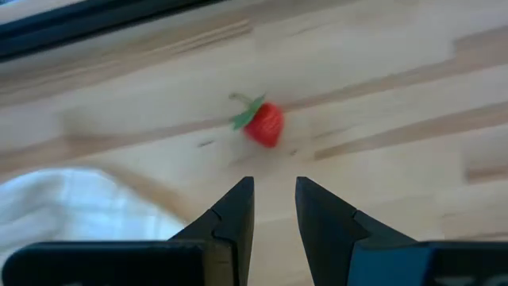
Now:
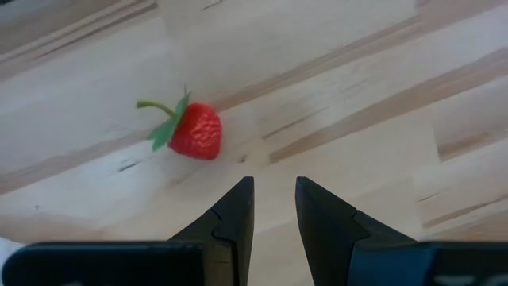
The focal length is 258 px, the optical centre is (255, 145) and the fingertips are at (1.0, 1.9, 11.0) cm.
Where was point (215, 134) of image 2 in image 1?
[278, 126]
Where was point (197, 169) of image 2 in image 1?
[258, 153]
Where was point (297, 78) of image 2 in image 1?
[347, 95]
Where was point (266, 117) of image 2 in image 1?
[317, 122]
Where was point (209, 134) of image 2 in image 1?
[274, 126]
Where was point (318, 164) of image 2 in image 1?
[353, 167]
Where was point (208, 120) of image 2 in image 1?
[275, 115]
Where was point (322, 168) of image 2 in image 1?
[354, 173]
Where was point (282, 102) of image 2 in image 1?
[332, 112]
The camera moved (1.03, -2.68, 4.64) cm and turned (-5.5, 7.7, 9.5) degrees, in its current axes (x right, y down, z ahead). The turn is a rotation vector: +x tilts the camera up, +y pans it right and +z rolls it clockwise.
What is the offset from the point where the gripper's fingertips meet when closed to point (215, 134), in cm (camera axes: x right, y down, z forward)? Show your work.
Match in image 1: (278, 126)
Lens distortion: small
With the camera's turn undone = (278, 126) rotated by (5.5, -7.7, -9.5) degrees = (238, 100)
Parallax in y = 100 - 134 = -34 px
Pixels from centre = 100 - 145 = -45 px
Depth = (focal length * move down - pixels from centre * move ahead) / parallax = (258 * (-2.68) - (-45) * 4.64) / (-34) = (-691.44 - (-208.8)) / (-34) = -482.64 / (-34) = 14.2 cm
Right of the camera = (x - centre x) * depth / focal length = (215 - 255) * 14.2 / 258 = -2.2 cm
Down from the camera = (y - centre y) * depth / focal length = (134 - 145) * 14.2 / 258 = -0.6 cm
From the fingertips = (right, down, depth) - fingertips = (-2.2, -0.6, 14.2) - (1.0, 1.9, 11.0) = (-3.2, -2.5, 3.2) cm
If I closed now, would that point be between the fingertips? no
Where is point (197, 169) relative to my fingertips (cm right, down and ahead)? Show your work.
Match in image 1: (258, 153)
Lens distortion: small
With the camera's turn undone = (258, 153) rotated by (5.5, -7.7, -9.5) degrees = (223, 131)
Parallax in y = 131 - 169 = -38 px
Pixels from centre = 131 - 145 = -14 px
Depth = (focal length * move down - pixels from centre * move ahead) / parallax = (258 * (-2.68) - (-14) * 4.64) / (-38) = (-691.44 - (-64.96)) / (-38) = -626.48 / (-38) = 16.5 cm
Right of the camera = (x - centre x) * depth / focal length = (197 - 255) * 16.5 / 258 = -3.7 cm
Down from the camera = (y - centre y) * depth / focal length = (169 - 145) * 16.5 / 258 = 1.5 cm
From the fingertips = (right, down, depth) - fingertips = (-3.7, 1.5, 16.5) - (1.0, 1.9, 11.0) = (-4.7, -0.4, 5.5) cm
If I closed now, would that point be between the fingertips? no
